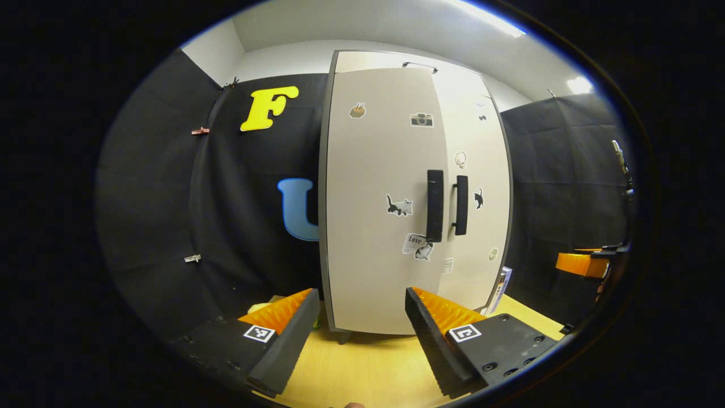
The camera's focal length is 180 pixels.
Depth estimate for point 329,236, please. Use cm. Reply in plain English.
=> The camera sees point 329,236 at a depth of 37.5 cm.
delta depth point 267,258 vs point 380,174 (cm)? Reply in plain English.
=> The depth of point 267,258 minus the depth of point 380,174 comes out to 38.4 cm.
In the actual world, point 456,200 is how far from point 329,236 (cm)? Reply in plain English.
=> Point 456,200 and point 329,236 are 27.9 cm apart.
What distance separates point 456,200 from the camera (cm)? Reply in plain English.
=> Along the camera's viewing axis, point 456,200 is 33.5 cm out.
